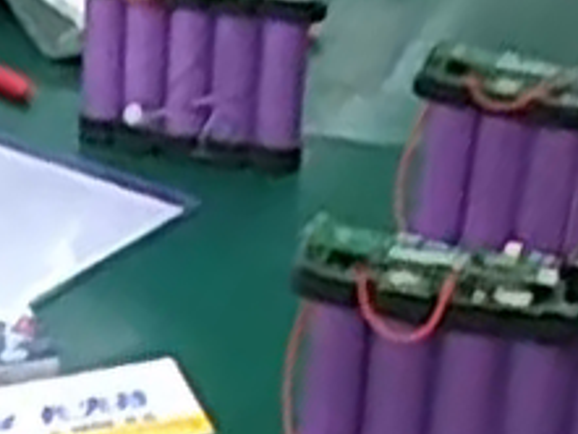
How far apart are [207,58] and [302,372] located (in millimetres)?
244

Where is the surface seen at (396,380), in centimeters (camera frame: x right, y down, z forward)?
(3.4, 5.2, 56.2)

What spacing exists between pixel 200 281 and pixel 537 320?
0.857 feet

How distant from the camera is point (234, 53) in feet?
2.58

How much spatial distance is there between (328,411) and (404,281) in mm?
54

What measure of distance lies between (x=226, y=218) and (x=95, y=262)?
67 mm

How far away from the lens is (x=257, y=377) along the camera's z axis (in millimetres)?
781

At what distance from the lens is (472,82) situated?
704mm

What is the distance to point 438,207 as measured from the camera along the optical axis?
2.461 feet

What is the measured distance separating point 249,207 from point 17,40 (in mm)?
215

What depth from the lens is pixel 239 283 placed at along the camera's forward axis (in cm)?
78.3

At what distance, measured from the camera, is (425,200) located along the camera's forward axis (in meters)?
0.75

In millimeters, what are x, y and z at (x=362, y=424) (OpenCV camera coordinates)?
(24, 68, 575)

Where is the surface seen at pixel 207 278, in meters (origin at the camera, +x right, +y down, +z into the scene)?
(-0.036, 0.027, 0.785)

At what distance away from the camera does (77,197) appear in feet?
2.63

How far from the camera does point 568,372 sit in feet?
1.82

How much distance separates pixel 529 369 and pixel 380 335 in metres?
0.05

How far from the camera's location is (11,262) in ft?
2.75
